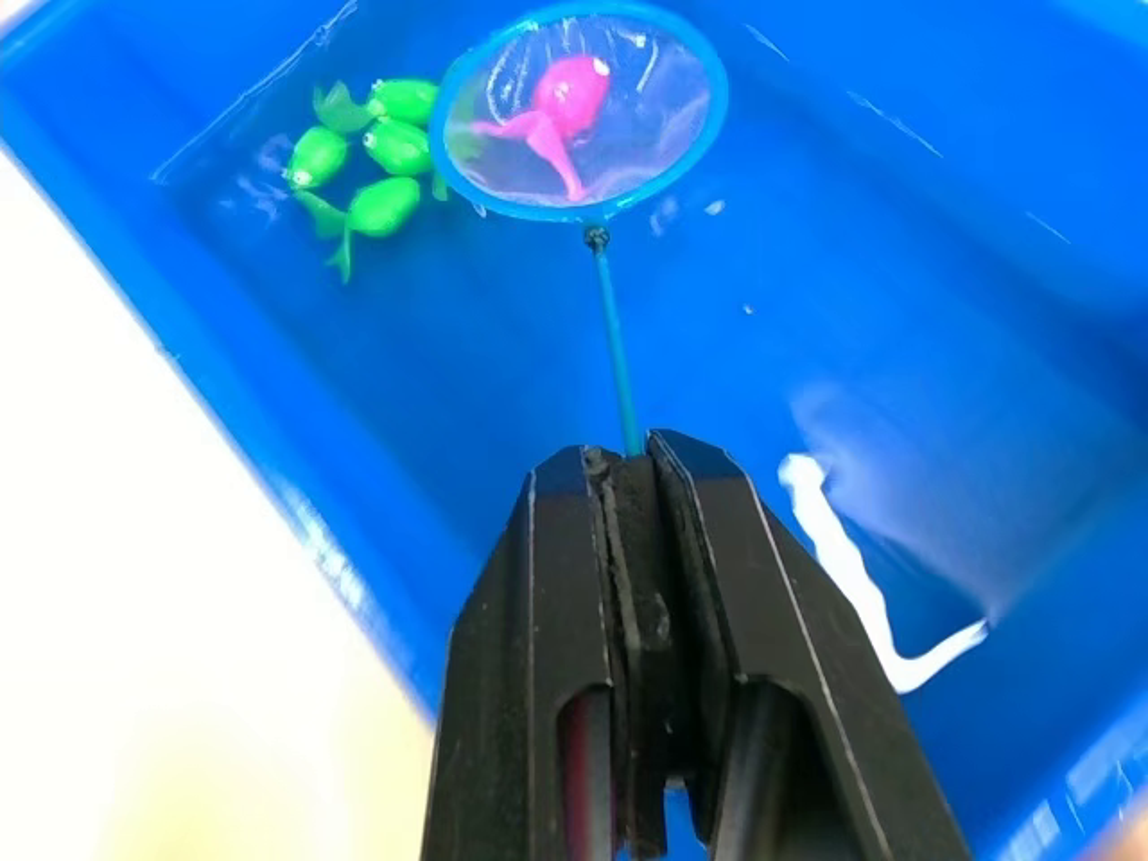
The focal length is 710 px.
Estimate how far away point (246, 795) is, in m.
0.207
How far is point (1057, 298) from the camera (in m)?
0.187
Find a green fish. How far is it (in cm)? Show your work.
Location: (397, 144)
Edge pixels: (397, 121), (397, 174)
Apparent size = 174 - 121 = 53 px
Actual size ≈ 1.7 cm
Depth = focal length · actual size / apparent size = 710 · 1.7 / 53 = 22.8 cm
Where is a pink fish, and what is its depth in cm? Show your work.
Location: (571, 90)
Edge pixels: (534, 151), (601, 60)
Apparent size = √((601 - 534)² + (151 - 60)²) = 113 px
Actual size ≈ 2.8 cm
Depth = focal length · actual size / apparent size = 710 · 2.8 / 113 = 17.6 cm
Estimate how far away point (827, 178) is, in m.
0.210
